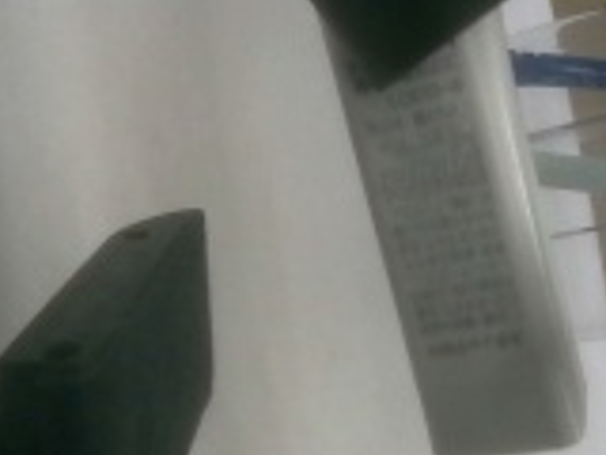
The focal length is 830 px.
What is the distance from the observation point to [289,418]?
0.20m

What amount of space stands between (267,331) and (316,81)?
0.08 meters

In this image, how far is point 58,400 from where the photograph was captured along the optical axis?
0.06 metres

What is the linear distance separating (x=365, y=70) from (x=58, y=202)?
0.260 ft

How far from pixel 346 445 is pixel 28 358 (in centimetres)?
16.1

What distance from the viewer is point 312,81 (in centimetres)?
23.3

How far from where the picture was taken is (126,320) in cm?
7.2

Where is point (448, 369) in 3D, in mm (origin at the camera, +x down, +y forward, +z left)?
(17, 97, -18)

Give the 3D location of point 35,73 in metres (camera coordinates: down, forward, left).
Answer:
(-0.028, 0.152, 0.047)

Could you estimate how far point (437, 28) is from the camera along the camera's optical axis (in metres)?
0.08

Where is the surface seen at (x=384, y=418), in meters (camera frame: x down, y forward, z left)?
(0.054, 0.234, -0.024)

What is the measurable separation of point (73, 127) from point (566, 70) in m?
0.22

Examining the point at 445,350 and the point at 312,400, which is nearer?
the point at 445,350

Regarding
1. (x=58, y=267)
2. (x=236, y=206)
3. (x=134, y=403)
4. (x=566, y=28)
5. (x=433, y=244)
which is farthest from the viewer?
(x=566, y=28)

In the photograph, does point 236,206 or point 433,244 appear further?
point 236,206

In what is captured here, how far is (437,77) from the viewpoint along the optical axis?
3.63 inches

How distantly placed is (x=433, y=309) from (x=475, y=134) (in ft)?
0.07

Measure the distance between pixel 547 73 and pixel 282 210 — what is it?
15.7 centimetres

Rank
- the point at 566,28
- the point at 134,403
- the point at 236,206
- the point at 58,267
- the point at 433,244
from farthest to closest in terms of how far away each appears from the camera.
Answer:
the point at 566,28, the point at 236,206, the point at 58,267, the point at 433,244, the point at 134,403

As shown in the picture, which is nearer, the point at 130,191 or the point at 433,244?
the point at 433,244

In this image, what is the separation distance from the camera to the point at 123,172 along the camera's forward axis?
0.544 feet

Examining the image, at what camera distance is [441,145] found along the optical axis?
0.305 ft

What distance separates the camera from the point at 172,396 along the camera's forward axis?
85 millimetres
